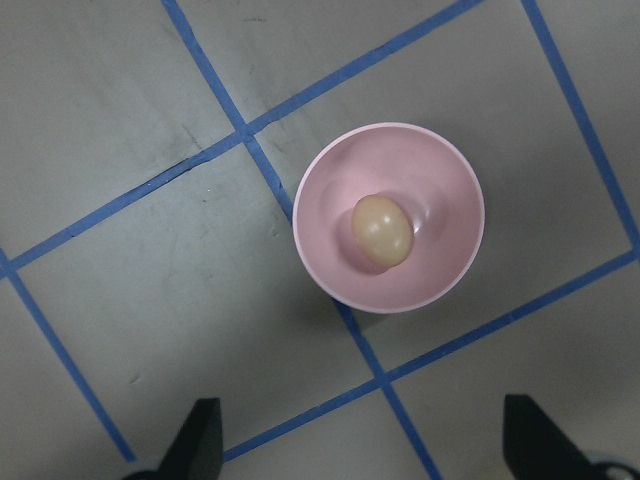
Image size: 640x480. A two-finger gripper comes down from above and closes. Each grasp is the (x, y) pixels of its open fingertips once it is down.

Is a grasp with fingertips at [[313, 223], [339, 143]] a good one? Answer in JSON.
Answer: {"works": false, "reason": "too_narrow"}

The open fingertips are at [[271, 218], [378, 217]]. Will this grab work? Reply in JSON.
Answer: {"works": true}

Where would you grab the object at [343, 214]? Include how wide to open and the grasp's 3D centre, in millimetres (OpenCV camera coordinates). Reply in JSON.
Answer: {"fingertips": [[386, 213], [462, 144]], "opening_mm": 75, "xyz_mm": [75, -45, 349]}

